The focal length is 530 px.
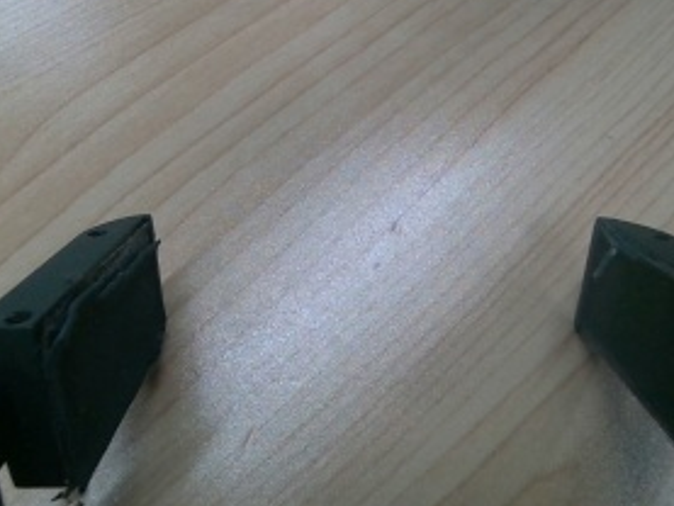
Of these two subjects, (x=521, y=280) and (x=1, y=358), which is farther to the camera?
(x=521, y=280)

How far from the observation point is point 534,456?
0.09m

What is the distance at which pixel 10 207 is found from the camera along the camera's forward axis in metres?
0.11

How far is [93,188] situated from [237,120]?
35 mm

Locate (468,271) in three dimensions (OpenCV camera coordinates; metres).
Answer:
(0.027, 0.004, 0.107)

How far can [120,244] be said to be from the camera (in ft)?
0.26

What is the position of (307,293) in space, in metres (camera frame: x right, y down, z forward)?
(-0.006, 0.008, 0.105)

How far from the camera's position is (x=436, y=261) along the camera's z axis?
10.8cm

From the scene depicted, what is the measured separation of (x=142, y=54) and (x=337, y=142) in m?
0.06

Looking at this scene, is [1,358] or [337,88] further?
[337,88]

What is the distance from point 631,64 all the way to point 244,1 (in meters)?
0.10

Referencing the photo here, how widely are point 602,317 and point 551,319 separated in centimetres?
2.3

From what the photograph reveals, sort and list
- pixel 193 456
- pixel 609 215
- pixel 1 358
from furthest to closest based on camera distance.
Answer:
pixel 609 215, pixel 193 456, pixel 1 358

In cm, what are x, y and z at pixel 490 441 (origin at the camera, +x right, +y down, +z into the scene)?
(2.7, 3.4, 9.4)

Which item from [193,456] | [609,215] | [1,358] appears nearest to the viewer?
[1,358]

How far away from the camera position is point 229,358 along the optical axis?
0.10m

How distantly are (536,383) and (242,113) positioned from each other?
86mm

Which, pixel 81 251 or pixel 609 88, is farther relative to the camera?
pixel 609 88

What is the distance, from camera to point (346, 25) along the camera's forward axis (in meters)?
0.14

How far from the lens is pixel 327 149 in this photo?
119 mm

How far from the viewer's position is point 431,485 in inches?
3.56

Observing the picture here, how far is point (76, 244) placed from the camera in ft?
0.25

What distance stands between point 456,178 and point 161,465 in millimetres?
82
